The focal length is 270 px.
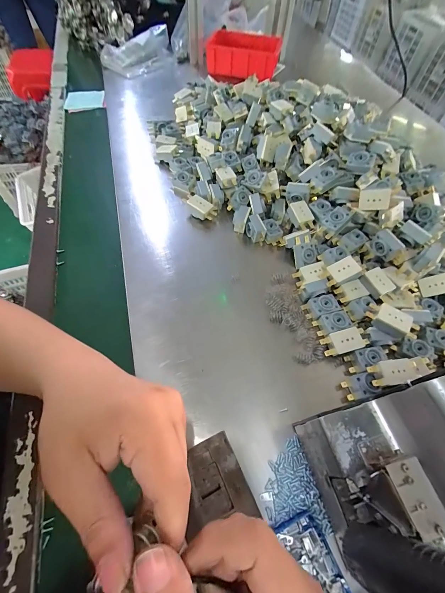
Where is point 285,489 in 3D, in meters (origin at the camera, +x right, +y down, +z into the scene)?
(0.062, 0.188, 0.260)

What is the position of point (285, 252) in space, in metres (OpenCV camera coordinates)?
(0.102, -0.071, 0.436)

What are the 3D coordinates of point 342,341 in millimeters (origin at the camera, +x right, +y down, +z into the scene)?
(148, 55, 330)

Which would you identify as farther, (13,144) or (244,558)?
(13,144)

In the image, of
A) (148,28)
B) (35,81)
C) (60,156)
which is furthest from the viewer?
(35,81)

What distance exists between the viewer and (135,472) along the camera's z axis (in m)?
0.13

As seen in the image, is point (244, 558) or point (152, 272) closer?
point (244, 558)

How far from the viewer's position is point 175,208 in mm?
470

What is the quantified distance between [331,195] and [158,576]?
462 mm

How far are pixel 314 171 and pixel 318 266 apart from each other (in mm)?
155

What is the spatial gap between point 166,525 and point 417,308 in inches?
15.01

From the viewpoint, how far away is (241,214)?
438mm

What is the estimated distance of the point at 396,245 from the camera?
0.36 meters

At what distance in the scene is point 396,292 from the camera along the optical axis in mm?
371

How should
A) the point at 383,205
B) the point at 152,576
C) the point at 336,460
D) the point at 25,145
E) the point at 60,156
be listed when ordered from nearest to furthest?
the point at 152,576, the point at 336,460, the point at 383,205, the point at 60,156, the point at 25,145

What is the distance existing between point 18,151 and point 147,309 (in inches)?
56.73

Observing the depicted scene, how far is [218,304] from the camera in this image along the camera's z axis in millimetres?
371

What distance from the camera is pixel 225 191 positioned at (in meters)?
0.46

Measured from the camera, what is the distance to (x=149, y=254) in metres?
0.42

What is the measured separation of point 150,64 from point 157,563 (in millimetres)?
1040

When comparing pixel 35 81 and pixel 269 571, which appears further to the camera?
pixel 35 81

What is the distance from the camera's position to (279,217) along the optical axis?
44.8cm

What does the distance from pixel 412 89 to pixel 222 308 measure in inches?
106.15
